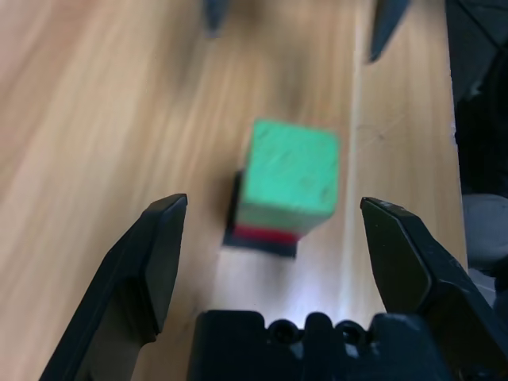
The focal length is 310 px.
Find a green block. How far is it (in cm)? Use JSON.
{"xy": [290, 182], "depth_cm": 14.0}
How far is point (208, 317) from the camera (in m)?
0.07
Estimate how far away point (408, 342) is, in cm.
6.2
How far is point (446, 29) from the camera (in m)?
0.29
